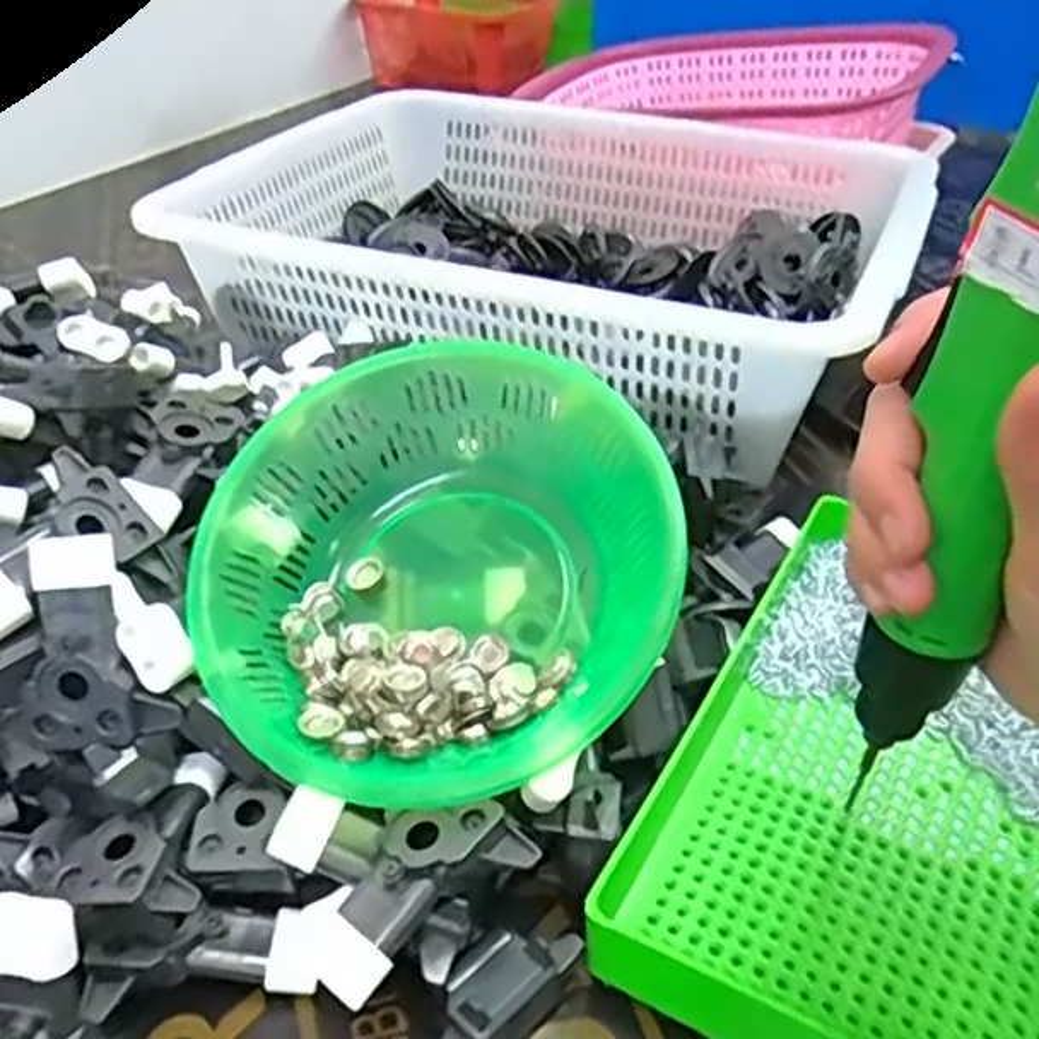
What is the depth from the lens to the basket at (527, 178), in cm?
60.3
